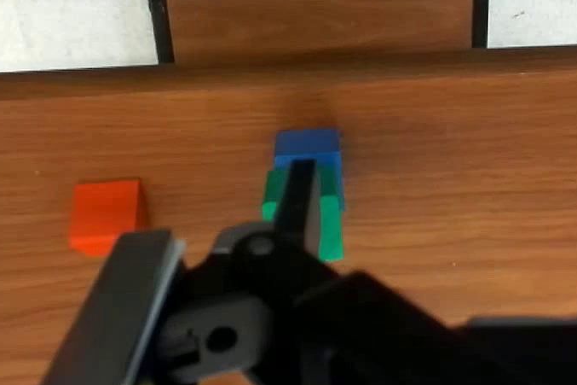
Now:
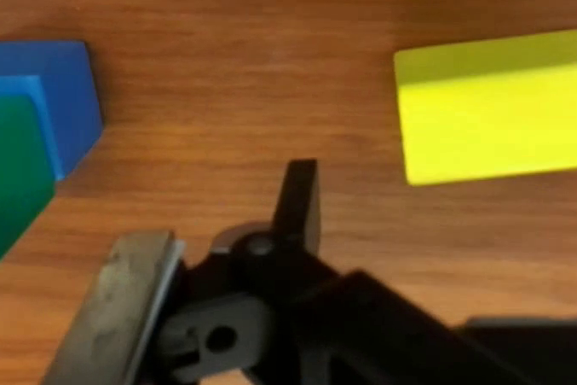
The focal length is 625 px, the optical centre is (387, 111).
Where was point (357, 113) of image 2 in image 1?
[496, 159]
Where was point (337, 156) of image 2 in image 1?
[483, 186]
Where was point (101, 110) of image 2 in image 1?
[343, 168]
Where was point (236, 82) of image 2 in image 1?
[426, 146]
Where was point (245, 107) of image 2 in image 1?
[429, 160]
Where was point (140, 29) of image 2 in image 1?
[372, 119]
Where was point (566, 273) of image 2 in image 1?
out of view
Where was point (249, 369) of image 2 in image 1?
on the gripper
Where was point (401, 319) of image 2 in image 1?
on the gripper
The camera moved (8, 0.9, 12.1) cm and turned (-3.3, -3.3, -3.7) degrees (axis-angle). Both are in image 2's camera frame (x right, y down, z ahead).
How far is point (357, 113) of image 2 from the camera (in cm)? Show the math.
Same point in image 1: (496, 159)
Lens distortion: small
With the camera's turn undone = (496, 159) rotated by (3.3, 3.3, 3.7) degrees = (531, 131)
Shift in x = 531 − 357 = 174 px
Pixels from centre = 531 − 387 = 144 px
Depth = (focal length × move right − pixels from centre × move ahead) / shift = (625 × 8 − 144 × 12.1) / 174 = (5000 − 1742.4) / 174 = 3257.6 / 174 = 18.7 cm
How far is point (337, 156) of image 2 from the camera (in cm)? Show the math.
Same point in image 1: (483, 186)
Lens distortion: small
With the camera's turn undone = (483, 186) rotated by (3.3, 3.3, 3.7) degrees = (516, 158)
Shift in x = 516 − 337 = 179 px
Pixels from centre = 516 − 387 = 129 px
Depth = (focal length × move right − pixels from centre × move ahead) / shift = (625 × 8 − 129 × 12.1) / 179 = (5000 − 1560.9) / 179 = 3439.1 / 179 = 19.2 cm
